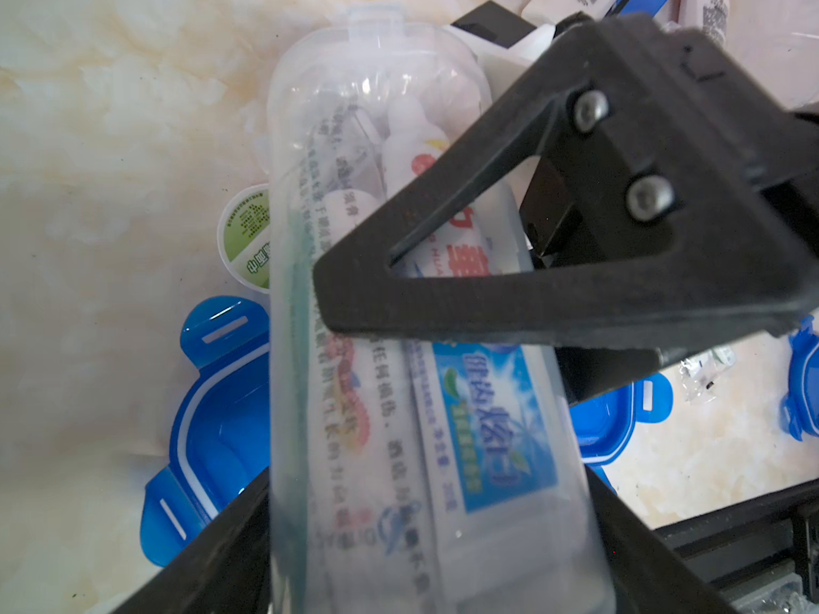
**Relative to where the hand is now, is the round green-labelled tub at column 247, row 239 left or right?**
Left.

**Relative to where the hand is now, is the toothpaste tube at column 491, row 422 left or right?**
Right.

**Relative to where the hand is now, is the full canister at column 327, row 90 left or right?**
Left.

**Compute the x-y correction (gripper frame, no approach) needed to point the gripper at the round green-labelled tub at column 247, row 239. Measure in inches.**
Left by 3.1 inches / up by 1.3 inches.

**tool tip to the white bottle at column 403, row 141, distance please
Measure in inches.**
Approx. 3.3 inches.

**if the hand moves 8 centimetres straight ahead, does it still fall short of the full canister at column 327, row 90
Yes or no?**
No.

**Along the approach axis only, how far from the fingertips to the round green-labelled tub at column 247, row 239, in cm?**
Approx. 8.9 centimetres.

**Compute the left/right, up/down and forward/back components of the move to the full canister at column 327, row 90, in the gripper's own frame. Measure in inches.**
Left by 1.0 inches / up by 3.5 inches / forward by 1.9 inches.

